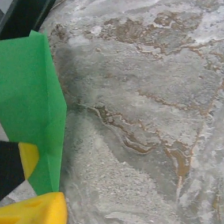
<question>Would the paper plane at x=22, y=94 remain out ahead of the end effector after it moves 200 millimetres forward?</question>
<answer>nope</answer>
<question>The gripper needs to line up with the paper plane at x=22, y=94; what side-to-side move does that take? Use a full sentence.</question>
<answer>In the left-right direction, the paper plane at x=22, y=94 is displaced from the claw by 120 millimetres to the left.</answer>
